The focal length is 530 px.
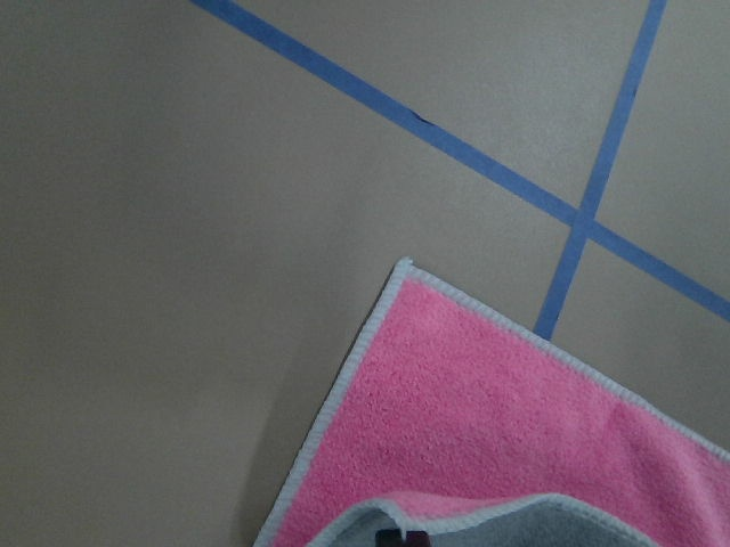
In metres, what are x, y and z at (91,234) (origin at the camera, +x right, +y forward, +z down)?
(-0.108, 0.210, -0.017)

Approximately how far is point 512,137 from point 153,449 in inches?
8.48

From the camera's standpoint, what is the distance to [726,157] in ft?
0.98

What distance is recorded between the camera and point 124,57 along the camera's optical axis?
221 mm

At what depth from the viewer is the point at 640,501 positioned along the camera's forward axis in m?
0.26

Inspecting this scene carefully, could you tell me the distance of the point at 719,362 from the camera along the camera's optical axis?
0.919 feet

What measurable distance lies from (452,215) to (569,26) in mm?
128

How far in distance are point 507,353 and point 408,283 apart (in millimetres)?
58

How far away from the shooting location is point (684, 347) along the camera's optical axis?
0.904ft

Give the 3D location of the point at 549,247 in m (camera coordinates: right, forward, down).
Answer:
(0.091, 0.262, -0.014)

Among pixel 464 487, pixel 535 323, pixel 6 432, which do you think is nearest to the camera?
pixel 6 432

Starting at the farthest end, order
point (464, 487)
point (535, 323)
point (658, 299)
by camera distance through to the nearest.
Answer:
1. point (658, 299)
2. point (535, 323)
3. point (464, 487)

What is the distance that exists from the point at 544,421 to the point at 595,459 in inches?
1.30

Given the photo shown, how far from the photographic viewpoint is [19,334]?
0.20 m

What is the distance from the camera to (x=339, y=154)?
0.24m

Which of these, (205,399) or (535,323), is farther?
(535,323)

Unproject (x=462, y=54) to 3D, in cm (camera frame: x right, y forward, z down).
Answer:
(4.8, 26.2, -11.0)

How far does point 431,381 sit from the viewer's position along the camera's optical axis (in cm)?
23.7

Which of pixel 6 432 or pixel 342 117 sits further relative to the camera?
pixel 342 117

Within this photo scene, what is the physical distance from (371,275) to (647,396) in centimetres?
15.5

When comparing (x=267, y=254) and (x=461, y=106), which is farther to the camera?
(x=461, y=106)

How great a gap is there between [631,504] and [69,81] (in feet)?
1.03

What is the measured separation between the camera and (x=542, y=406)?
24.9 cm
